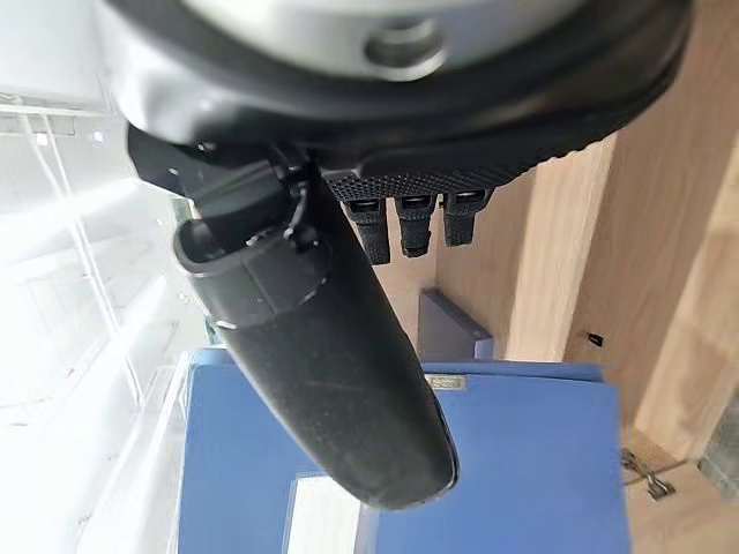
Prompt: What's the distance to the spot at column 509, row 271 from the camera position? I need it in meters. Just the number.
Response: 0.493

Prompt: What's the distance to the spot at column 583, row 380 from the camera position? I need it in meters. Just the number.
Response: 0.290

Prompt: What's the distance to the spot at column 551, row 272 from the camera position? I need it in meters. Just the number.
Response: 0.420

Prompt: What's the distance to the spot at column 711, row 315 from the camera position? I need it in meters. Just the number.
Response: 0.579

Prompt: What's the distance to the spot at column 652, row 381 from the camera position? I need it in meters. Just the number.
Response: 0.691

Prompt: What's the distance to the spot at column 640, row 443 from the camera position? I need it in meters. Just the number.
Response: 0.696

